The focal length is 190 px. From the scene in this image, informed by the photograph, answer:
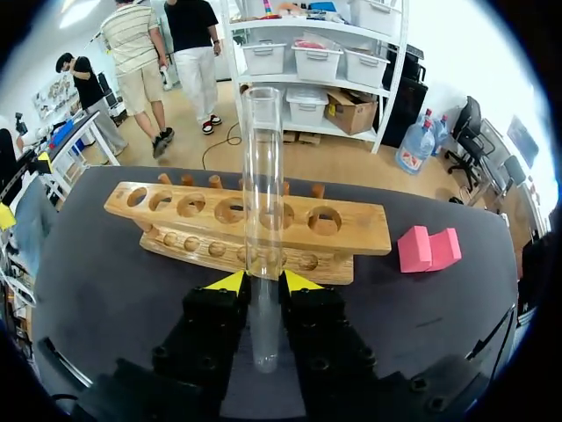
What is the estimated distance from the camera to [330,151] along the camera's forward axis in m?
1.396

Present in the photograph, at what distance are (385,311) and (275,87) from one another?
63.19 inches

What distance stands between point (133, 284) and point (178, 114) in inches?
98.26

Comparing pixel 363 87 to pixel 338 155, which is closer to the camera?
pixel 363 87

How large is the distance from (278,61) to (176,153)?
1.208 metres

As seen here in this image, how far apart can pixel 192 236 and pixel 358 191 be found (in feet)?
0.697

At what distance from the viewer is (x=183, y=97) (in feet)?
7.959

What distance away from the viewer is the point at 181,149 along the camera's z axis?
1.572 metres

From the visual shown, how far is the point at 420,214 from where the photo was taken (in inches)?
7.92

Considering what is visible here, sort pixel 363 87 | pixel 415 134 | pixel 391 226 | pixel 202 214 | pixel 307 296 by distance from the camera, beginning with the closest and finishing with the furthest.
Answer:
pixel 307 296
pixel 202 214
pixel 391 226
pixel 363 87
pixel 415 134

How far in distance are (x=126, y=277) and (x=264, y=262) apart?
20.3cm

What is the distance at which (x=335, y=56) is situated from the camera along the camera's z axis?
75.9cm

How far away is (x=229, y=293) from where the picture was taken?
0.077 meters

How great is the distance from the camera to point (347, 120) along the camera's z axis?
3.898ft

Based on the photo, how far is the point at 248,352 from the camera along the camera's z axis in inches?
5.14

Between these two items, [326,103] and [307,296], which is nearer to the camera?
[307,296]

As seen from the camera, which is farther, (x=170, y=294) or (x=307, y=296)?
(x=170, y=294)

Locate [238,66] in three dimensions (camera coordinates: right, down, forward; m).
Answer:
(-0.230, -1.020, 1.074)

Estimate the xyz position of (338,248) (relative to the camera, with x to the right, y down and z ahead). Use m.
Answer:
(0.040, 0.025, 0.101)

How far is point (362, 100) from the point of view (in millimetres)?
1103

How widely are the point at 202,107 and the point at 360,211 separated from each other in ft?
5.779

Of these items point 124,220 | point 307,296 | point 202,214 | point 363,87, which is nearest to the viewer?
point 307,296

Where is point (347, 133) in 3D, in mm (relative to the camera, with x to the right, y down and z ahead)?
(597, -552, 1267)
